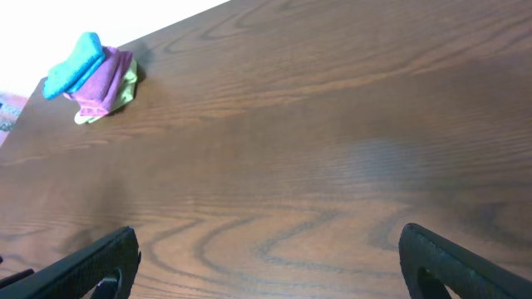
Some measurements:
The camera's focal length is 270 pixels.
How broad is the cloth located at [77, 65] in inches? -> 2.6
What's the physical length of the cloth located at [77, 65] in inches? -> 6.6
